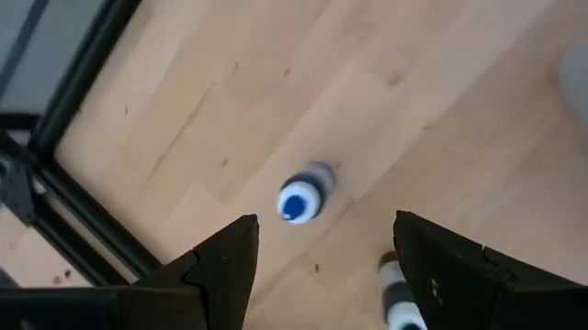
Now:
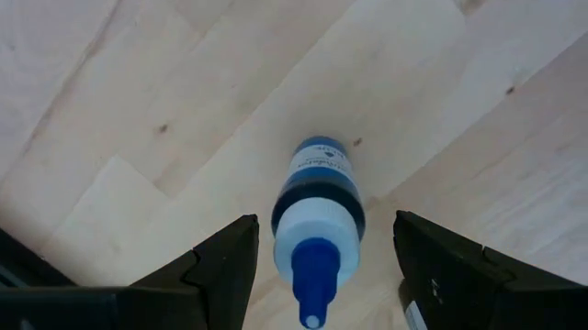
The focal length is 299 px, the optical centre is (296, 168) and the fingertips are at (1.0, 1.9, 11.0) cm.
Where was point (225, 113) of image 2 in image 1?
[260, 150]
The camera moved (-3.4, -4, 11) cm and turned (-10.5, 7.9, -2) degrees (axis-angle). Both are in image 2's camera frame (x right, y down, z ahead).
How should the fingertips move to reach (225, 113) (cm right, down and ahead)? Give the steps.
Same point in image 1: (260, 150)
Lens distortion: small, but the shift is too small to rely on once the turn is undone
Depth by eye ≈ 17.5 cm
Right of the camera = (x - centre x) × depth / focal length = (225 - 296) × 17.5 / 299 = -4.2 cm
Down from the camera = (y - centre y) × depth / focal length = (113 - 168) × 17.5 / 299 = -3.2 cm
From the fingertips = (right, down, depth) - fingertips = (-4.2, -3.2, 17.5) - (1.0, 1.9, 11.0) = (-5.2, -5.1, 6.5) cm
Between the fingers? no
